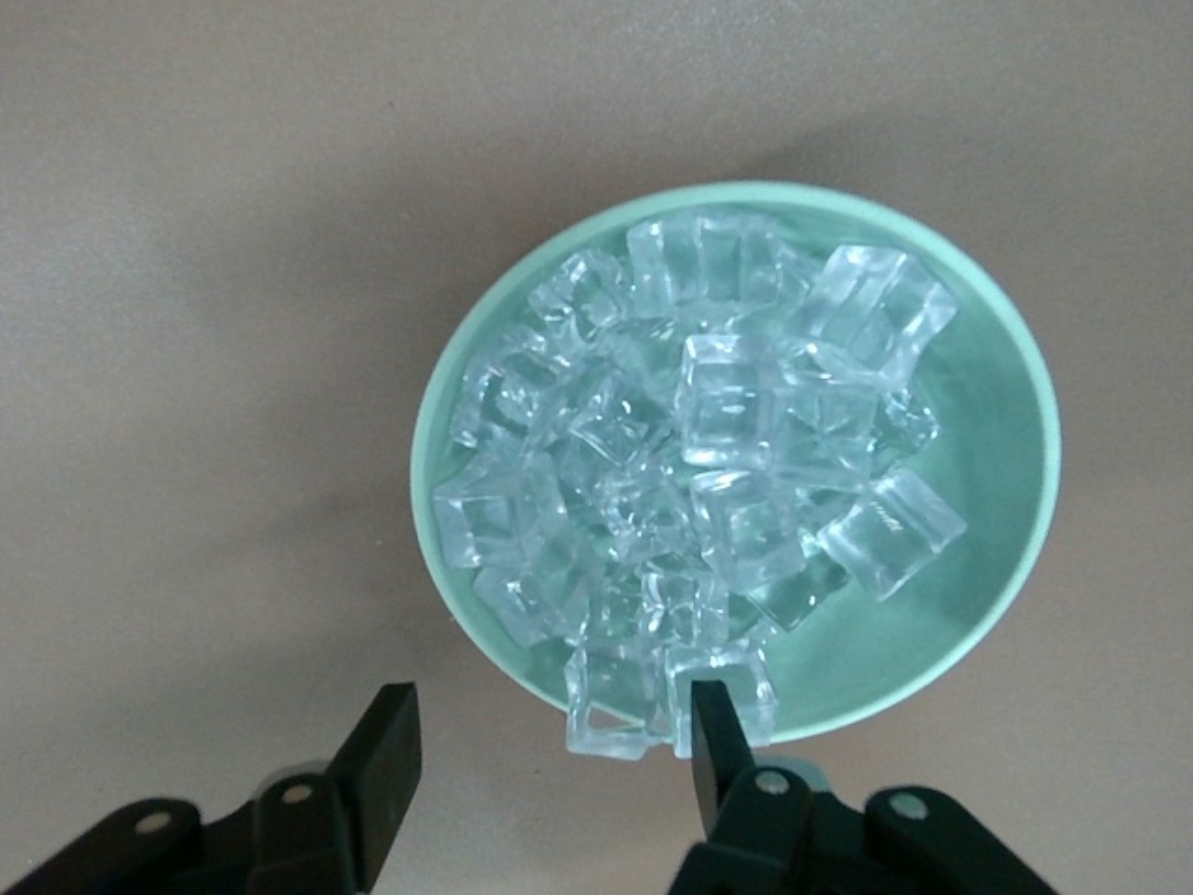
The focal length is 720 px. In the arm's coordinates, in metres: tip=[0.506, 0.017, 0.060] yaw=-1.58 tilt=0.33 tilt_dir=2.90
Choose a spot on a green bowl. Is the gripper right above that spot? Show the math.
Green bowl: at (863, 653)
Going straight down, the gripper lands at: (565, 642)
Gap right in the image ~ 0.073 m
Gap up in the image ~ 0.007 m
Image right, in the arm's axes = (cos(yaw), sin(yaw)) = (cos(-1.58), sin(-1.58)) = (-0.009, -1.000)
Image up, in the arm's axes = (-sin(yaw), cos(yaw)) = (1.000, -0.009)
Move = gap right * image right + gap up * image up = 0.073 * (-0.009, -1.000) + 0.007 * (1.000, -0.009) = (0.006, -0.073) m
Target = tip + move = (0.506, 0.017) + (0.006, -0.073) = (0.512, -0.056) m
Distance to move = sqrt(0.006**2 + (-0.073)**2) = 0.073 m
Lined up (within 0.02 m)? 0.073 >= 0.02, so no
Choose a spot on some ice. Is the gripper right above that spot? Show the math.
Ice: at (891, 532)
Going straight down, the gripper lands at: (565, 642)
Gap right in the image ~ 0.078 m
Gap up in the image ~ 0.035 m
Image right, in the arm's axes = (cos(yaw), sin(yaw)) = (cos(-1.58), sin(-1.58)) = (-0.009, -1.000)
Image up, in the arm's axes = (-sin(yaw), cos(yaw)) = (1.000, -0.009)
Move = gap right * image right + gap up * image up = 0.078 * (-0.009, -1.000) + 0.035 * (1.000, -0.009) = (0.034, -0.078) m
Target = tip + move = (0.506, 0.017) + (0.034, -0.078) = (0.540, -0.061) m
Distance to move = sqrt(0.034**2 + (-0.078)**2) = 0.085 m
Lined up (within 0.02 m)? 0.085 >= 0.02, so no
